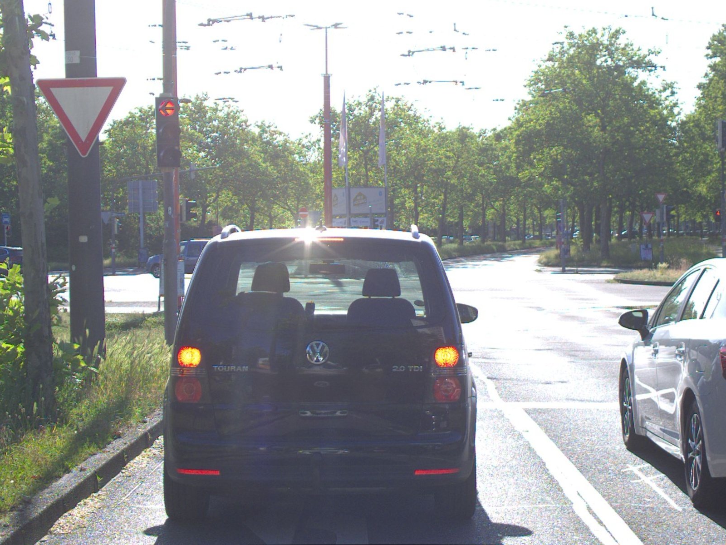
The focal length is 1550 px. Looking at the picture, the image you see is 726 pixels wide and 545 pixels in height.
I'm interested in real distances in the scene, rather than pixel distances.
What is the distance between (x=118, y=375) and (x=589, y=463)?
472 cm

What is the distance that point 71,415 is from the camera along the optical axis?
39.7ft

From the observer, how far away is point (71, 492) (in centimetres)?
899

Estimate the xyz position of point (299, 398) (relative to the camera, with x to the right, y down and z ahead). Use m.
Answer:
(-0.33, 0.65, 8.01)

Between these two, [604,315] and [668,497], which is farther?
[604,315]

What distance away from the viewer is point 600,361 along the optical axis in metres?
21.0

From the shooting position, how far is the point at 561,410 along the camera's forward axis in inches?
577

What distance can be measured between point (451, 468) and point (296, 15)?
983 inches

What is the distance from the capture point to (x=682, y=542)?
8.12 m

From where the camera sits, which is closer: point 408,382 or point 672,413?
point 408,382

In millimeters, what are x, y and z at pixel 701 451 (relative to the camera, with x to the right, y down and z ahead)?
(2029, 1064, 9311)

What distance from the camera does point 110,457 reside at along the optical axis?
413 inches

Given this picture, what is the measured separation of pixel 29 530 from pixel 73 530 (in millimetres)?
701

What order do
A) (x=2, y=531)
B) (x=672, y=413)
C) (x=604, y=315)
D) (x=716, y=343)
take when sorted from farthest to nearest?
(x=604, y=315), (x=672, y=413), (x=716, y=343), (x=2, y=531)

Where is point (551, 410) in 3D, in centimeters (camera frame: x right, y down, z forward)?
(178, 129, 1467)

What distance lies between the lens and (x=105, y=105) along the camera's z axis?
1449 centimetres

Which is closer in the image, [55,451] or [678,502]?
[678,502]

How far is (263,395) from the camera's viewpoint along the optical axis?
809 centimetres

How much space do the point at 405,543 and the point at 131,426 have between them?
13.5 feet

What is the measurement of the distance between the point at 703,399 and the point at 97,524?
3.66m

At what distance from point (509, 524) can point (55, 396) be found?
15.2 ft

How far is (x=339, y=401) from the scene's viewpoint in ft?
26.4

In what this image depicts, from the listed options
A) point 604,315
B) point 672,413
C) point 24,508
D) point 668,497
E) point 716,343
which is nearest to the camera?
point 24,508
